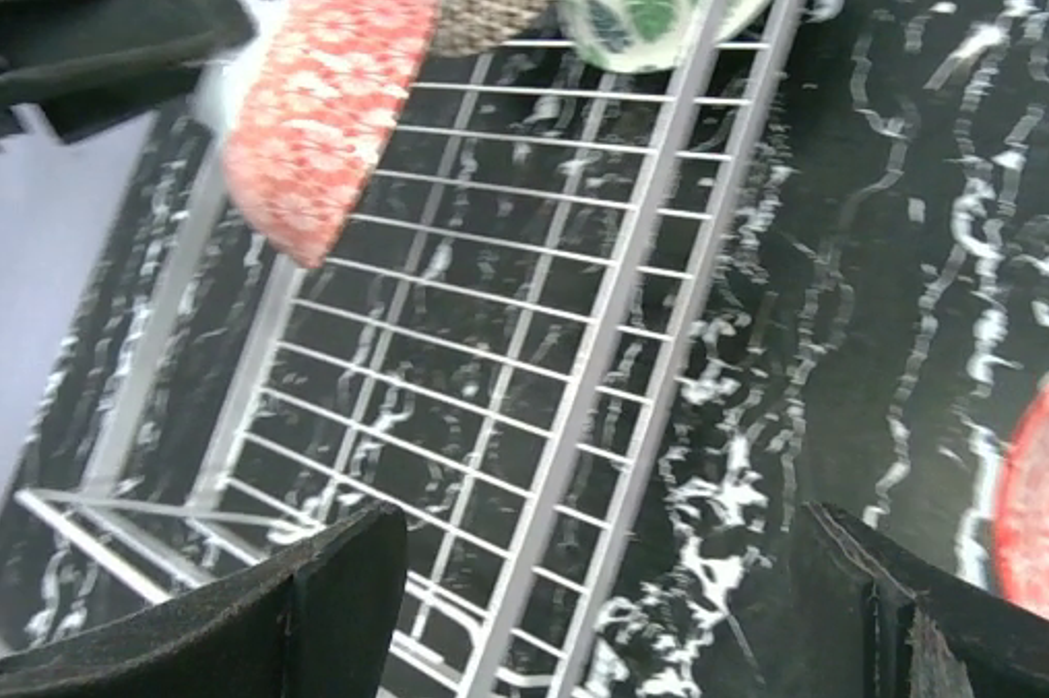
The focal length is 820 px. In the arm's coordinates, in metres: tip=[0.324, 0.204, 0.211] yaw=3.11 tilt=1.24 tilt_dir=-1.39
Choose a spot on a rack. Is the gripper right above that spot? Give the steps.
Rack: pixel (478, 364)
Where the gripper would land: (870, 599)
Gap right in the image ~ -0.195 m
Gap up in the image ~ 0.132 m
Image right, in the arm's axes = (cos(yaw), sin(yaw)) = (cos(3.11), sin(3.11)) = (-1.000, 0.032)
Image up, in the arm's axes = (-sin(yaw), cos(yaw)) = (-0.032, -1.000)
Move = gap right * image right + gap up * image up = -0.195 * (-1.000, 0.032) + 0.132 * (-0.032, -1.000) = (0.191, -0.138) m
New position = tip + move = (0.324, 0.204) + (0.191, -0.138) = (0.515, 0.066) m
Length of the move = sqrt(0.191**2 + (-0.138)**2) = 0.236 m
Lined up (within 0.02 m)? 0.236 >= 0.02, so no
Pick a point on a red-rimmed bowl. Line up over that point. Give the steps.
Red-rimmed bowl: pixel (343, 54)
Where the gripper would land: (870, 599)
Gap right in the image ~ -0.108 m
Gap up in the image ~ 0.164 m
Image right, in the arm's axes = (cos(yaw), sin(yaw)) = (cos(3.11), sin(3.11)) = (-1.000, 0.032)
Image up, in the arm's axes = (-sin(yaw), cos(yaw)) = (-0.032, -1.000)
Move = gap right * image right + gap up * image up = -0.108 * (-1.000, 0.032) + 0.164 * (-0.032, -1.000) = (0.103, -0.167) m
New position = tip + move = (0.324, 0.204) + (0.103, -0.167) = (0.427, 0.037) m
Length of the move = sqrt(0.103**2 + (-0.167)**2) = 0.196 m
Lined up before the move (within 0.02 m)? 0.196 >= 0.02, so no
